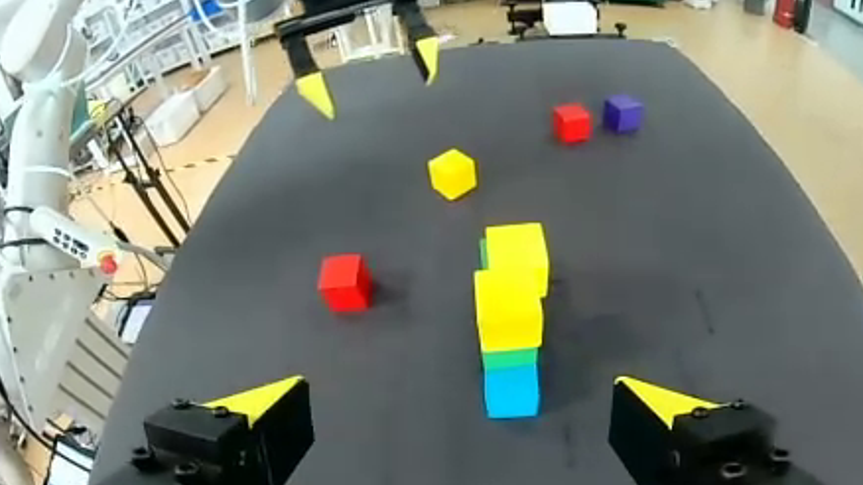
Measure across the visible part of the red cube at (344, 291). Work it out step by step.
True size ≈ 4.3 cm
Opposite edges: (344, 255), (344, 312)
Size in the image = 312 - 255 = 57 px
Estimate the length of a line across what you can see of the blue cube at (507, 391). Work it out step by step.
True size ≈ 3.0 cm
Opposite edges: (484, 392), (538, 390)
Size in the image = √((538 - 484)² + (392 - 390)²) = 54 px
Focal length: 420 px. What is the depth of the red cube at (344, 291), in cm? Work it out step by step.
Depth = focal length · true size / size in the image = 420 · 4.3 / 57 = 31.7 cm
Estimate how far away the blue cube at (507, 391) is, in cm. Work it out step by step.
Depth = focal length · true size / size in the image = 420 · 3.0 / 54 = 23.3 cm
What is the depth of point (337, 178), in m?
0.426
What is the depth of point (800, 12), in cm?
284.6
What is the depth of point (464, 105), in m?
0.505
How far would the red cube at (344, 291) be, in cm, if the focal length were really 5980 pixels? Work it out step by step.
Depth = focal length · true size / size in the image = 5980 · 4.3 / 57 = 451.1 cm
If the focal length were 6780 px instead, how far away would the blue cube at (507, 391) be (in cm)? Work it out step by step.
Depth = focal length · true size / size in the image = 6780 · 3.0 / 54 = 376.7 cm
